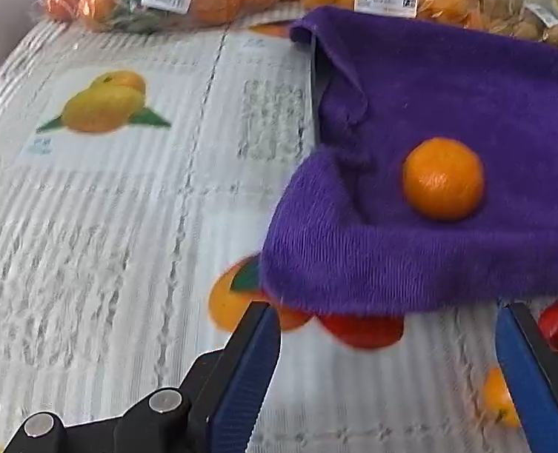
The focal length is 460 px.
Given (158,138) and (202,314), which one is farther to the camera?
(158,138)

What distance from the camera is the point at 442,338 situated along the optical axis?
18.0cm

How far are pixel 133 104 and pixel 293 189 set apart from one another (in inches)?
5.64

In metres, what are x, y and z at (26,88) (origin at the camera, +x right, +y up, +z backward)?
(-0.185, 0.090, -0.278)

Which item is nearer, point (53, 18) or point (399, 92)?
point (399, 92)

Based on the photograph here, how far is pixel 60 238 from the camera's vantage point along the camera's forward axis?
202mm

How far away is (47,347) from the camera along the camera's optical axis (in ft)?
0.551

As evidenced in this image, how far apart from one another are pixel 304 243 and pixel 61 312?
0.110 meters

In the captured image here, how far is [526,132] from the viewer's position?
10.71 inches

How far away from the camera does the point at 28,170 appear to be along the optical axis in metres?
0.229

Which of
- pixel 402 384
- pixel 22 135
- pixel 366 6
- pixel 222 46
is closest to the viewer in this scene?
pixel 402 384

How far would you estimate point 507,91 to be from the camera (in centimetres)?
30.5

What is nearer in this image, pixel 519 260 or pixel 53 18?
pixel 519 260

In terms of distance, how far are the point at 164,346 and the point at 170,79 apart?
0.184 meters

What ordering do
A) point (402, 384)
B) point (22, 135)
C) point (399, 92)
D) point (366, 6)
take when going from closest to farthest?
point (402, 384)
point (22, 135)
point (399, 92)
point (366, 6)

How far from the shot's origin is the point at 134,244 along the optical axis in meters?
0.204

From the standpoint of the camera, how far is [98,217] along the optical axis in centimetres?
21.2

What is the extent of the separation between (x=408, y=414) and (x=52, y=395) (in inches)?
5.45

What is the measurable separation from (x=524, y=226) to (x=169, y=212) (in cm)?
18.2

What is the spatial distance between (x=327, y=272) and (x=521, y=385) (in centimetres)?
9.7

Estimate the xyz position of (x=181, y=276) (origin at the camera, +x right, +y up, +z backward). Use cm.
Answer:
(-4.3, -2.2, -19.6)

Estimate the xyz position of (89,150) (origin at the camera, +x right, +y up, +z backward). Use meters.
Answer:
(-0.110, 0.040, -0.242)

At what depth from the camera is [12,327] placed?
0.562 ft
